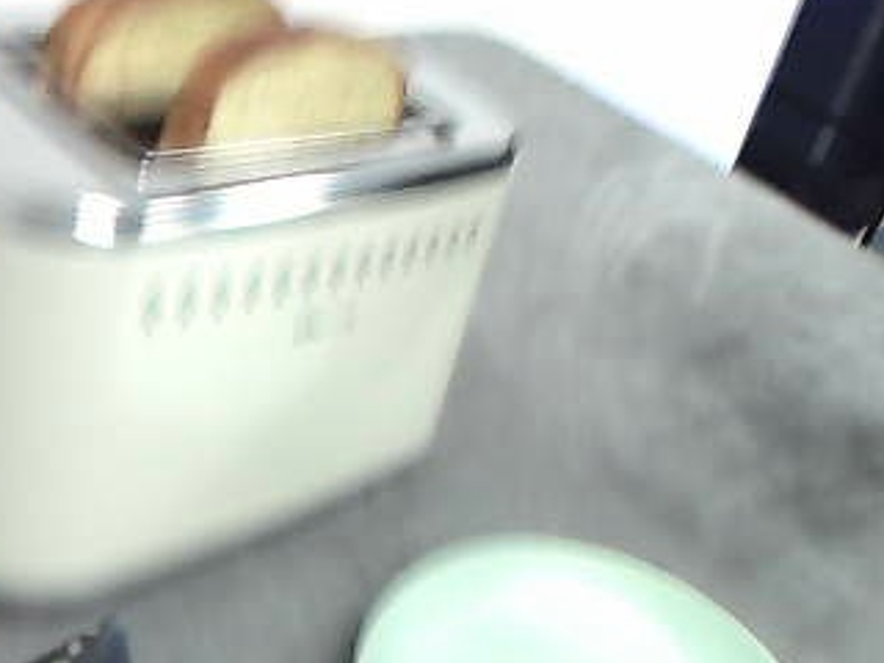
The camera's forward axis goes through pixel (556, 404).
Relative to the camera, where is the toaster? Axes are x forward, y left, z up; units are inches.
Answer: (16.8, 5.8, 0.7)
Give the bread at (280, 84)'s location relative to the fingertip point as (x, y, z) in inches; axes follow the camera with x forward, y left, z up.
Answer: (12.5, 3.9, 5.6)
